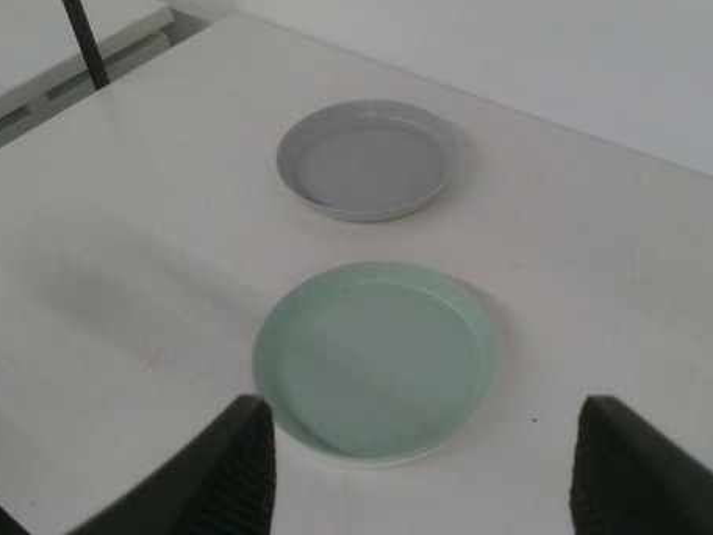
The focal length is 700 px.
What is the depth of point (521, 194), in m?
0.67
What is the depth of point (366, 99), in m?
0.77
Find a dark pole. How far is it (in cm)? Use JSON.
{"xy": [82, 28], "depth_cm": 83.7}
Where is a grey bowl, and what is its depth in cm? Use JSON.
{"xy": [365, 158], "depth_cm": 72.2}
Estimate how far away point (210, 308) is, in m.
0.60
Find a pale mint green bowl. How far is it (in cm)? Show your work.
Location: (376, 360)
Edge pixels: (252, 362), (496, 362)
Size in the image = 496 − 252 = 244 px
Actual size ≈ 18.3 cm
Distance from the camera = focal length × actual size ÷ size in the image = 700 × 18.3 ÷ 244 = 52.5 cm
